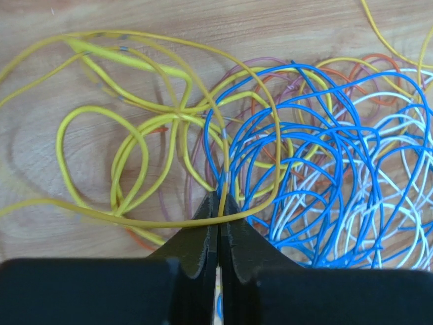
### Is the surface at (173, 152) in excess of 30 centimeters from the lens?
No

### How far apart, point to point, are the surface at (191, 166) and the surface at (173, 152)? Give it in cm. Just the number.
1.3

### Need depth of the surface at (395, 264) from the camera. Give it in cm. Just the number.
24.5

